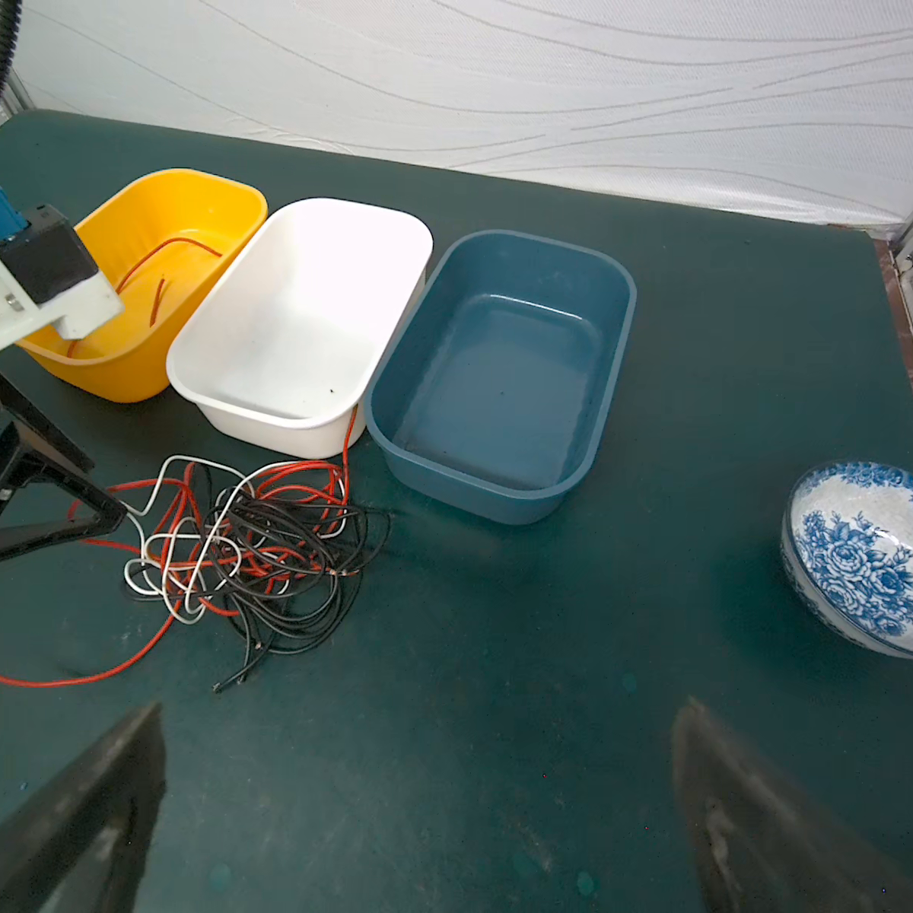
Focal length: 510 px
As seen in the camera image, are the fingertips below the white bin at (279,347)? Yes.
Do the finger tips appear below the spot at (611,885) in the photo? No.
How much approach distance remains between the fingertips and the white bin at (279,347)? 40.7 centimetres.
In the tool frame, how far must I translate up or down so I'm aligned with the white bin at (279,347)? Down by 5.6 centimetres.
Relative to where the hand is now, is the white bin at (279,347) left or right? Left.
